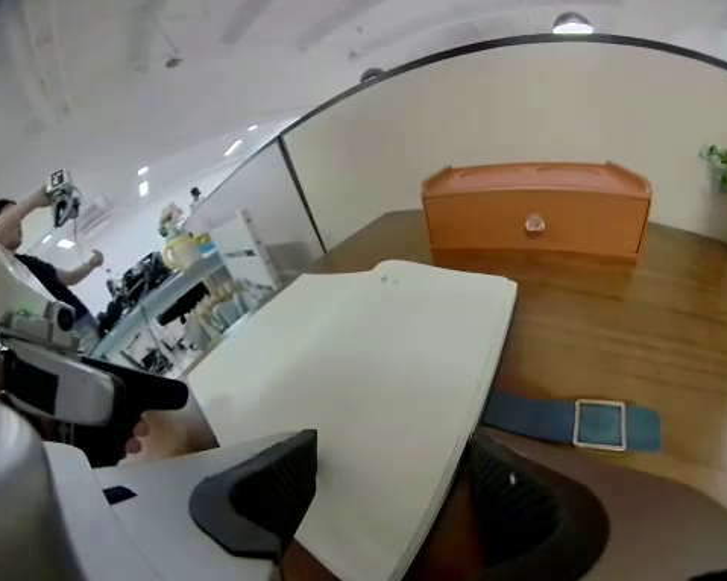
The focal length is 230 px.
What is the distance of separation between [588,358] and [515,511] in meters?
0.106

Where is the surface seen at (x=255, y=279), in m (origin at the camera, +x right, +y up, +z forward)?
(-0.367, 0.042, 0.760)

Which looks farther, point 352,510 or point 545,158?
point 545,158

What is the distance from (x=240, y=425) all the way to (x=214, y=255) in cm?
103.6

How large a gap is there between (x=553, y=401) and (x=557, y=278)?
12.4 centimetres

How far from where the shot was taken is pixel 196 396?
17.9 centimetres

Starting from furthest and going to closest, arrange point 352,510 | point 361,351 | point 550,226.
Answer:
point 550,226 → point 361,351 → point 352,510

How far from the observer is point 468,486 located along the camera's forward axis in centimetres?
7.1

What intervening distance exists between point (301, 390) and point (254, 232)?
1.935ft

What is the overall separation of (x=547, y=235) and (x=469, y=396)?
0.197 m

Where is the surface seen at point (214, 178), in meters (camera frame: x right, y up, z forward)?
(-3.267, 2.504, 4.490)

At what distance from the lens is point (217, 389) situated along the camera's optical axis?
17.7 centimetres

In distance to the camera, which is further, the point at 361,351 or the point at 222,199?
the point at 222,199

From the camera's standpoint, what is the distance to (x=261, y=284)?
74.6 cm

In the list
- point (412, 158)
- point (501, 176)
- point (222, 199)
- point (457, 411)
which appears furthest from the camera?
point (222, 199)

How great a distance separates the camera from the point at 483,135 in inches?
11.76

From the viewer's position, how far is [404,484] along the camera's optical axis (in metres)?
0.074

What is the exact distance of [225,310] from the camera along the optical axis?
0.707 m

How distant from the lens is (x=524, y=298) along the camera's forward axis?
0.154 meters

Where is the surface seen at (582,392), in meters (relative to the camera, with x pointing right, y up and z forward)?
(0.115, -0.051, 0.081)

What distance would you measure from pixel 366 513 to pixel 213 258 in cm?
113.3

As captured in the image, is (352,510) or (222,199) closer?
(352,510)

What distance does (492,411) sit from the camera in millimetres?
94
